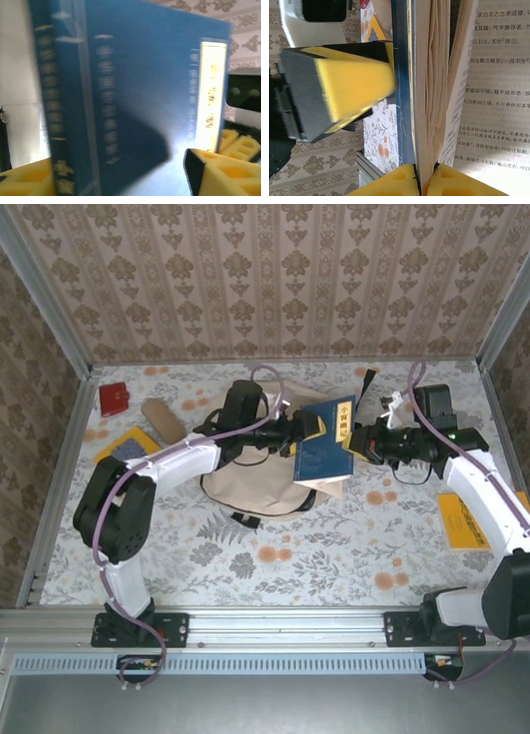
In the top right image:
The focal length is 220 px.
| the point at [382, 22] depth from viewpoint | 21 inches |
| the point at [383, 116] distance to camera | 25 inches |
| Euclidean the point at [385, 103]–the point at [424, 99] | 21 inches |
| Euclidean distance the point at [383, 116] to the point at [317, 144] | 12 inches |
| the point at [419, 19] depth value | 3 inches |
